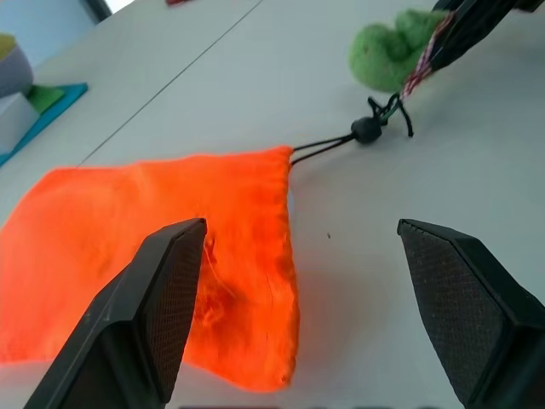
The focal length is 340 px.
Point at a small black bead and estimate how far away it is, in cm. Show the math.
Pixel: (366, 129)
Endpoints: (354, 136), (380, 123)
Size in the image = √((380 - 354)² + (136 - 123)²) = 29 px
True size ≈ 1.7 cm
Distance from the camera = focal length · true size / size in the image = 340 · 1.7 / 29 = 19.9 cm
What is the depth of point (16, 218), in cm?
22.8
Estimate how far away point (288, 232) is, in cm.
15.3
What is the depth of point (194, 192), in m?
0.185
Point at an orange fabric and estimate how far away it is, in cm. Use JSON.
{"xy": [78, 227], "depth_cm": 20.1}
